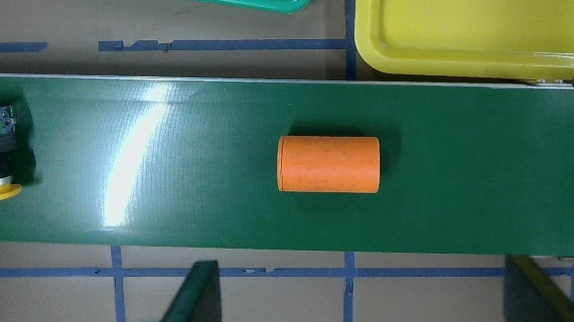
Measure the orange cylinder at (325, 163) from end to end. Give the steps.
Real size: about 8.0 cm
Edge pixels: (277, 163), (378, 165)
Size in pixels = sqrt((378 - 277)^2 + (165 - 163)^2) = 101 px
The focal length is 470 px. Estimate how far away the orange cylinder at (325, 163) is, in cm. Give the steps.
Distance = focal length * real size / size in pixels = 470 * 8.0 / 101 = 37.2 cm
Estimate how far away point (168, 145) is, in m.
0.402
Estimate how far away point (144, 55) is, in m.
0.463
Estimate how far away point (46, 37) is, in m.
0.463
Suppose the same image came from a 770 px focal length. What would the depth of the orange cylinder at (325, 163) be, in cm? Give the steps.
Distance = focal length * real size / size in pixels = 770 * 8.0 / 101 = 61.0 cm
